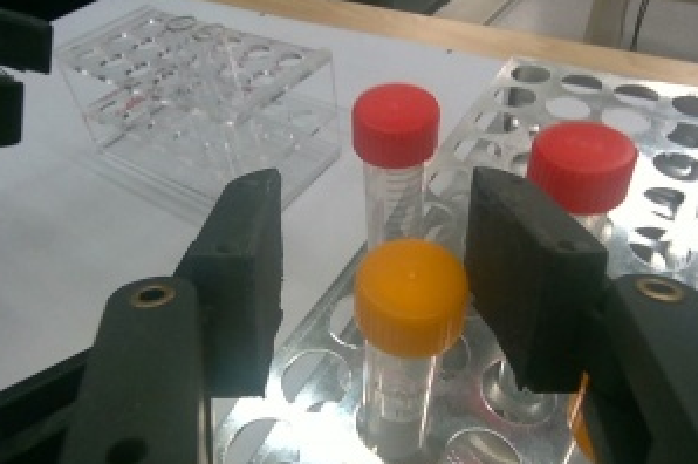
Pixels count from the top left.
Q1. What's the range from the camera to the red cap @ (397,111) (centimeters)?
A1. 12 centimeters.

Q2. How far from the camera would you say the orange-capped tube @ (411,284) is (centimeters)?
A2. 9 centimeters.

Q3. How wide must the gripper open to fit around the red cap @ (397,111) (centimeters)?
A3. 2 centimeters.

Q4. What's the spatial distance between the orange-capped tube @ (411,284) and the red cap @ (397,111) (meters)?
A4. 0.05 meters.

